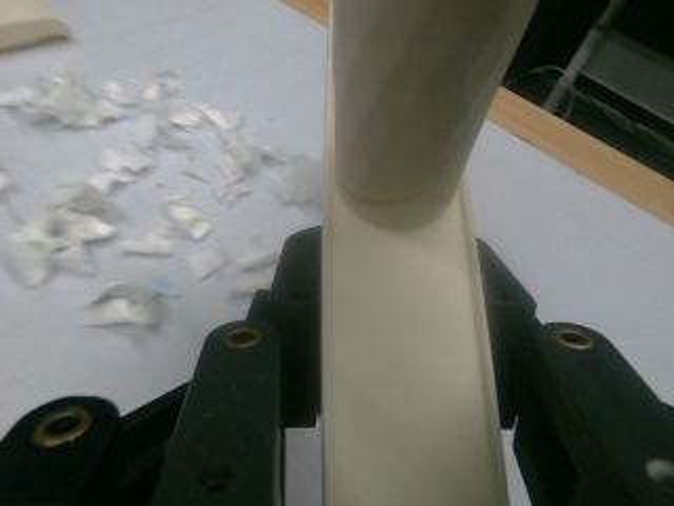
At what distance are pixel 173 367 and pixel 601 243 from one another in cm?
26.3

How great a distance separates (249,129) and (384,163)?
0.763ft

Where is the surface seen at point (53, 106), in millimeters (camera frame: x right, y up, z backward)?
(-170, 88, -276)

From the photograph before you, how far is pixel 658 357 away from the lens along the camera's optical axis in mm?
242

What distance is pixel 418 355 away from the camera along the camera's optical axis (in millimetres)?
76

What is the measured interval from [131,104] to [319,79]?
13.5cm

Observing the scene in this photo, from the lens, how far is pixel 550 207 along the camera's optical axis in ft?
0.995

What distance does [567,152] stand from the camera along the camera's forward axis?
37.4cm

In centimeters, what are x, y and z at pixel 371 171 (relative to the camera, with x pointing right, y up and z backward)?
(0.6, 1.5, -8.4)

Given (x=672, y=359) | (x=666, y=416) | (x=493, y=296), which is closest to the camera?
(x=666, y=416)

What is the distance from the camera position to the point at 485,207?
291 mm

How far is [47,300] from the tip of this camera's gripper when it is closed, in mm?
163

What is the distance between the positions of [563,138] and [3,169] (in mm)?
402

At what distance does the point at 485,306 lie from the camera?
8.0 cm

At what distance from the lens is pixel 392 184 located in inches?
3.35

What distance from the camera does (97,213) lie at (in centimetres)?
23.3

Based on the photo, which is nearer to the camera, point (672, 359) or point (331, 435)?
point (331, 435)

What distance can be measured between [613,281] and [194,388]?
0.917ft

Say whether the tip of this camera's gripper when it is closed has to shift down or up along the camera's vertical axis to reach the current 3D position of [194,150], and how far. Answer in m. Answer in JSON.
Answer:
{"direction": "up", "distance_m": 0.068}

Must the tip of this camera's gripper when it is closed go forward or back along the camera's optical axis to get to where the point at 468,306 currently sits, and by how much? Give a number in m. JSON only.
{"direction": "back", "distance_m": 0.032}

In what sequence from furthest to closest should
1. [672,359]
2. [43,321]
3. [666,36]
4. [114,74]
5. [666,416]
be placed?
[666,36] → [114,74] → [672,359] → [43,321] → [666,416]

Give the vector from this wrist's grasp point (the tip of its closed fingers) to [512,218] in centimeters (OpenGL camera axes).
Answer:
(10.2, 2.9, -17.7)

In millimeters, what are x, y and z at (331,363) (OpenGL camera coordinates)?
(-1, -18, -75)

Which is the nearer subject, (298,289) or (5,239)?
(298,289)

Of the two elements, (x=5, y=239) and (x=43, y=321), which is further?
(x=5, y=239)

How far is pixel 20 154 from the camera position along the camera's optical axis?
9.78 inches

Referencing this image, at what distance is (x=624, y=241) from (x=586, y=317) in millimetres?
80
